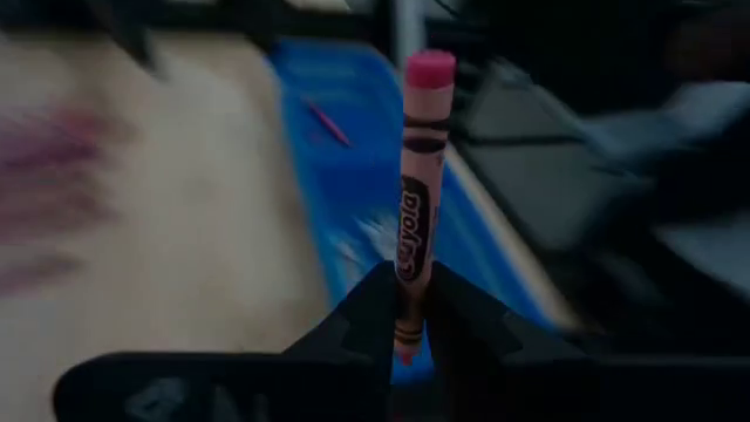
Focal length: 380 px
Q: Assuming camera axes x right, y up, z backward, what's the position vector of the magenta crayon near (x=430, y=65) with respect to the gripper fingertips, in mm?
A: (-1, 45, 44)
